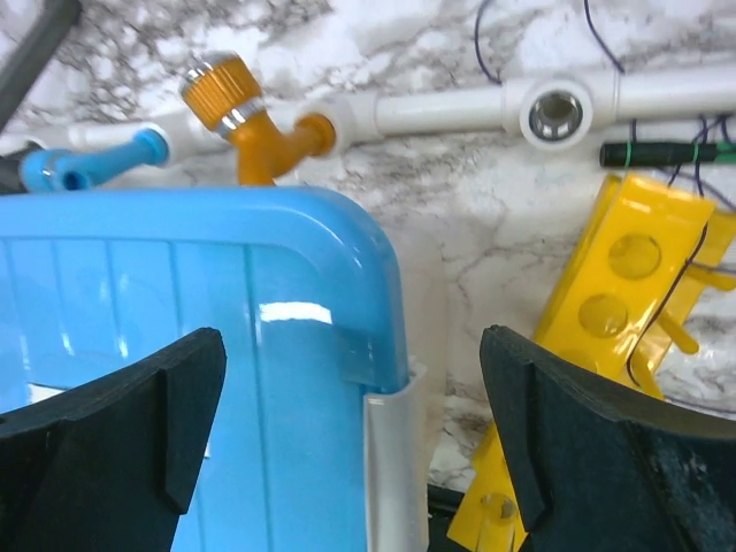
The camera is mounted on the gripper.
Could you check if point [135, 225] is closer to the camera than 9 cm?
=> no
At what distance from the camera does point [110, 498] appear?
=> about 8.4 cm
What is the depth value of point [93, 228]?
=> about 21.3 cm
